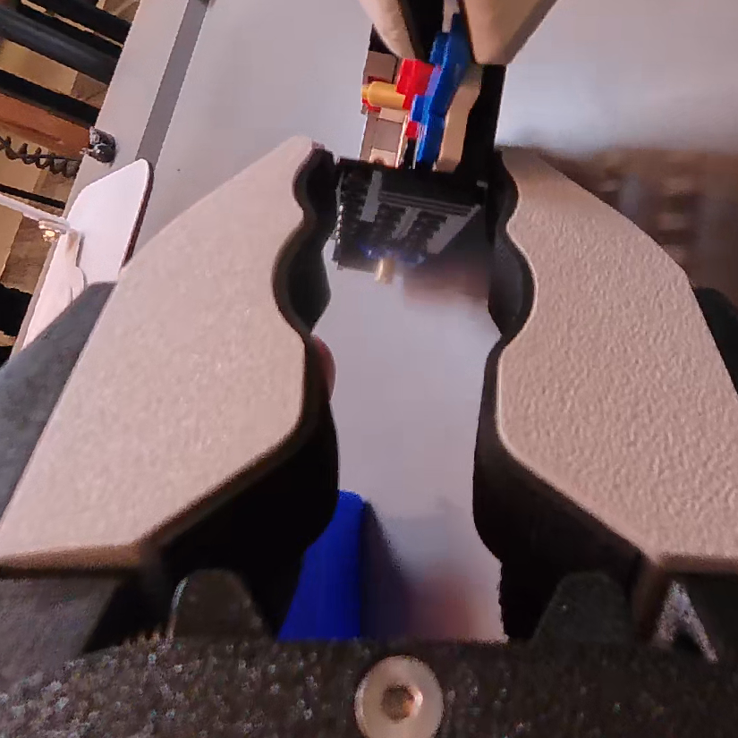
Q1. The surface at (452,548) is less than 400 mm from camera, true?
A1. yep

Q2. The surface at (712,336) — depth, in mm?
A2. 84 mm

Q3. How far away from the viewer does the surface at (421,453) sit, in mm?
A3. 206 mm

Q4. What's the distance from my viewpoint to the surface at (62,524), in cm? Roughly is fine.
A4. 7 cm

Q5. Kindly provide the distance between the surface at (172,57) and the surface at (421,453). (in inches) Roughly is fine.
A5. 16 in

